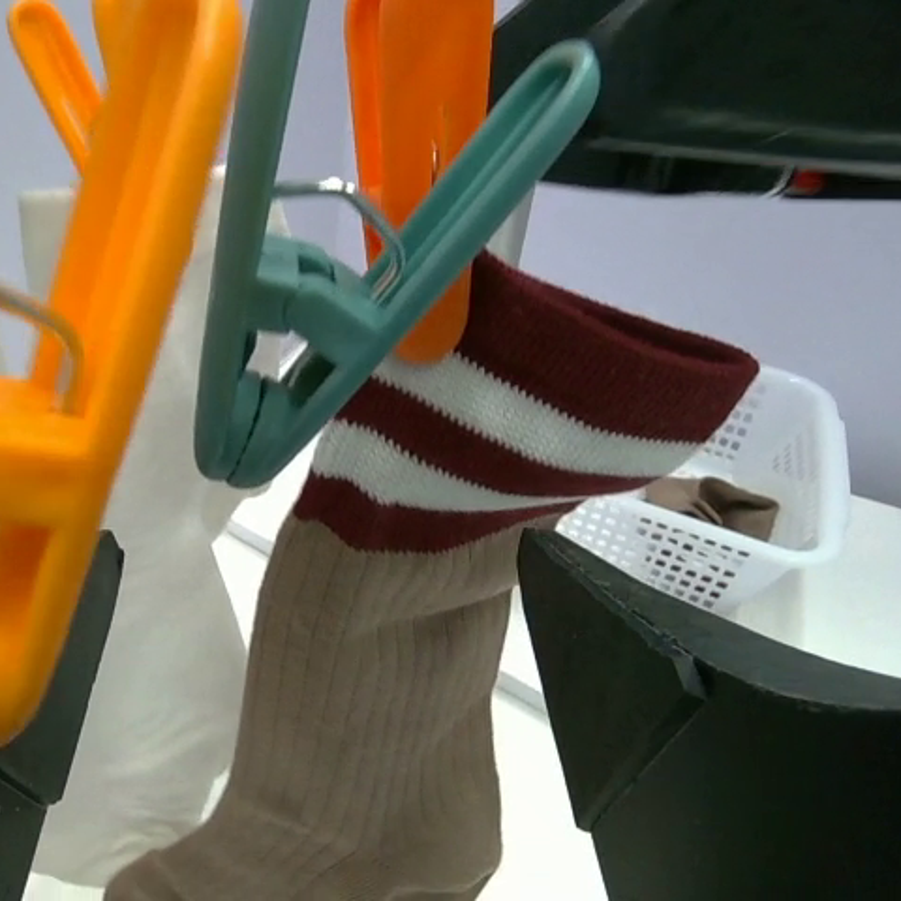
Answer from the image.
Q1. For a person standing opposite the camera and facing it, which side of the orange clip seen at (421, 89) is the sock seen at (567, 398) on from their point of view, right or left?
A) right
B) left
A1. B

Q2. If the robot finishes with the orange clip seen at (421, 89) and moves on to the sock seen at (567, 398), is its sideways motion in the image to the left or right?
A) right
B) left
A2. A

